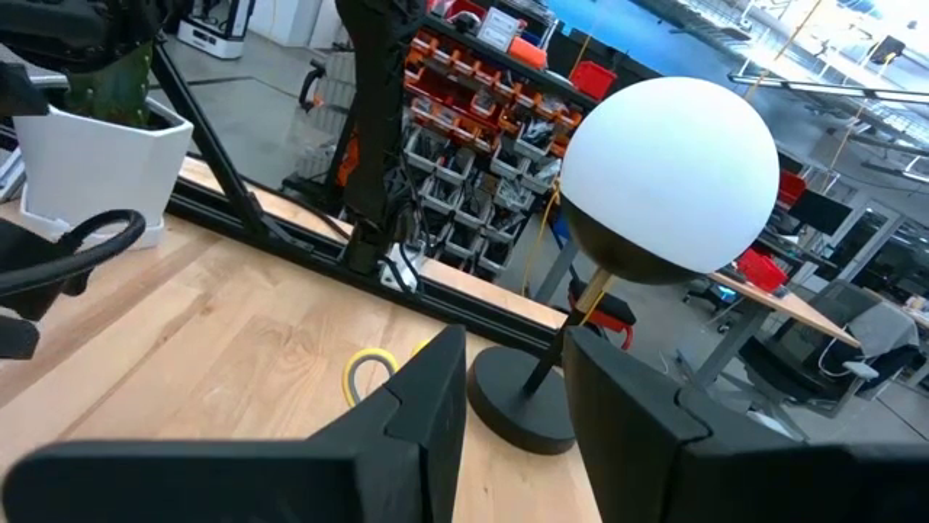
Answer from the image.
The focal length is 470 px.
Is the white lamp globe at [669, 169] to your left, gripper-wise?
No
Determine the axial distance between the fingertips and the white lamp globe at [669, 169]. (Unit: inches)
The white lamp globe at [669, 169]: 12.0in.
